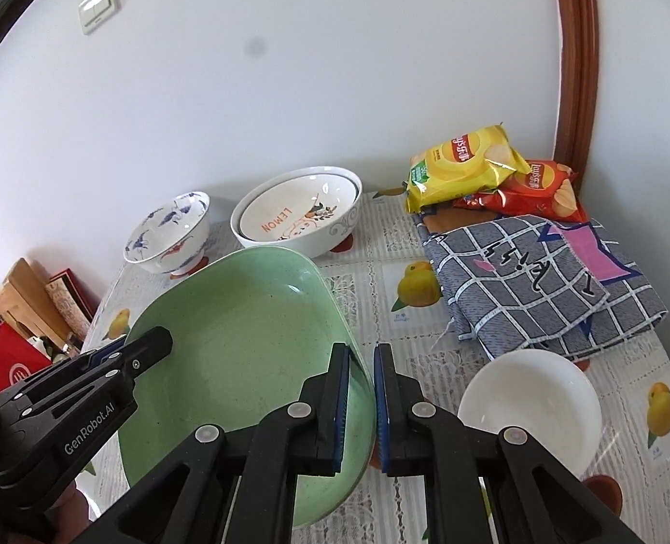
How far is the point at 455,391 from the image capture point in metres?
0.24

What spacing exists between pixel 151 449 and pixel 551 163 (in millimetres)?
535

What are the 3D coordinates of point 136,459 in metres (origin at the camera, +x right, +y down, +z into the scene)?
(-0.113, 0.101, 0.112)

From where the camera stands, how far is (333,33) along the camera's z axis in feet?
1.05

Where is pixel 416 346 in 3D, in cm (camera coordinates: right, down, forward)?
(8.0, 7.5, 28.2)

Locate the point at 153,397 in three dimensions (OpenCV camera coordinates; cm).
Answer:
(-11.2, 7.5, 14.4)

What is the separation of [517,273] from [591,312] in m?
0.10

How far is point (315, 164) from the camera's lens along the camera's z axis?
48.6 cm

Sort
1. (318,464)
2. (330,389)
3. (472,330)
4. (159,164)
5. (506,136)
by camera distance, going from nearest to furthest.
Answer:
(318,464), (330,389), (472,330), (506,136), (159,164)

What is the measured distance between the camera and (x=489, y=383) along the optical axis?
0.19 meters

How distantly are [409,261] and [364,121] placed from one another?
0.24 meters

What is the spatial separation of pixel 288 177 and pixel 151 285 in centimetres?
30.5

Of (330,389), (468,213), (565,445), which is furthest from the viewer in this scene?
(468,213)

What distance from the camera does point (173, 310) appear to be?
0.16m

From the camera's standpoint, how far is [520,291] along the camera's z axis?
26.0 cm

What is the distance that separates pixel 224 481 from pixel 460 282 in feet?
0.85

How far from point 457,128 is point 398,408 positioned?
49.6 cm

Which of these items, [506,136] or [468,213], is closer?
[506,136]

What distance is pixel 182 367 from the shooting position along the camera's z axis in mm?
153

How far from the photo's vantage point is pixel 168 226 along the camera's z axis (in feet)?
1.62

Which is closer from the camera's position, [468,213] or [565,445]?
[565,445]

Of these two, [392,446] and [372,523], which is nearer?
[392,446]

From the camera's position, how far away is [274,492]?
0.05 meters
